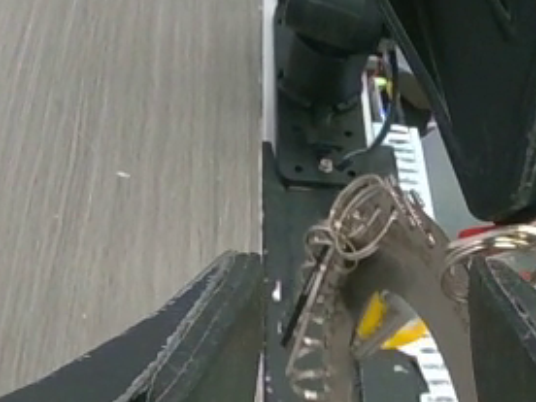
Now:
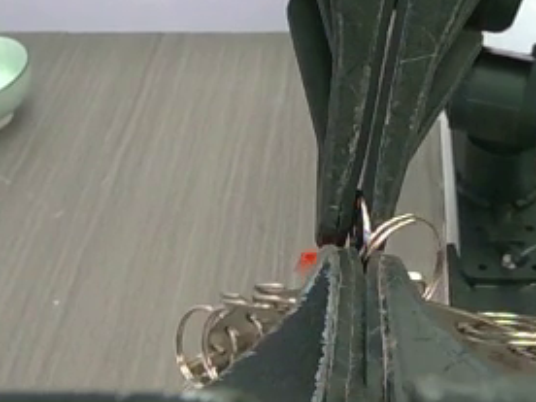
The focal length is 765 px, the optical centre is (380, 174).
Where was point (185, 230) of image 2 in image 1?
out of view
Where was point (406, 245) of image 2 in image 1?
[221, 139]
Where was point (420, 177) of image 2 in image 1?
[239, 68]
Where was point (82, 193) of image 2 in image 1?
out of view
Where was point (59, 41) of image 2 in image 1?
out of view
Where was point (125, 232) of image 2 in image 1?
out of view
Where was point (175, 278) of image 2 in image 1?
out of view
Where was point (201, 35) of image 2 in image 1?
out of view
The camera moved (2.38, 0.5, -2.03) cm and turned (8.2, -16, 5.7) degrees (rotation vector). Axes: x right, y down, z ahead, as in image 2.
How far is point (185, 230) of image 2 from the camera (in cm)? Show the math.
Match in image 1: out of view, so can't triangulate
Depth by eye: about 60.7 cm
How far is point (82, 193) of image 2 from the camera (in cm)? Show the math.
Match in image 1: out of view, so can't triangulate
Depth by eye: about 63.8 cm
